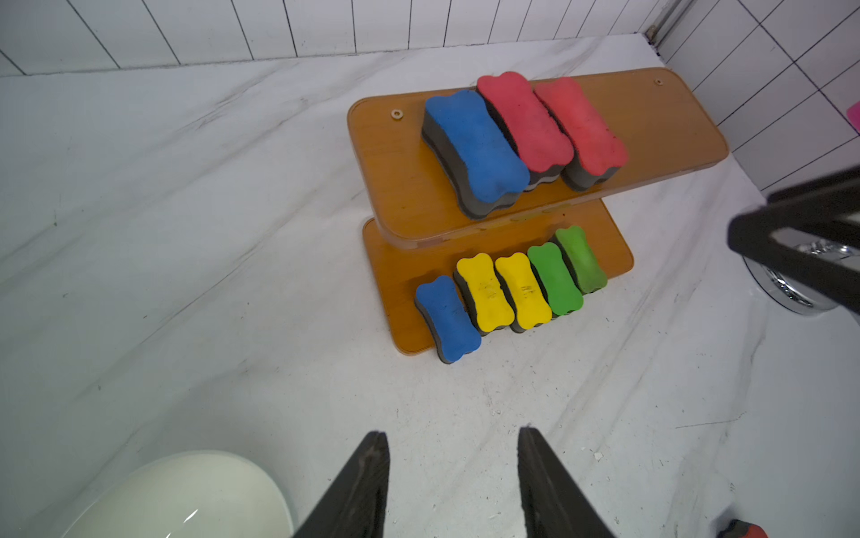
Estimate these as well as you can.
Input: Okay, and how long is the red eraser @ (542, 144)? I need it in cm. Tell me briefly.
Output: Estimated 6.9 cm.
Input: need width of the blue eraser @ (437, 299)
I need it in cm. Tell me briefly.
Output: About 3.5 cm across.
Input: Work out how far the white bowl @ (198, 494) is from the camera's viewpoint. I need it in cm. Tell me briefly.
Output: Depth: 21.3 cm.
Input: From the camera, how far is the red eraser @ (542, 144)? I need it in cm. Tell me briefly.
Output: Roughly 17.6 cm.
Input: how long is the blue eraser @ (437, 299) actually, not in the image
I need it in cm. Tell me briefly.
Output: My estimate is 6.6 cm.
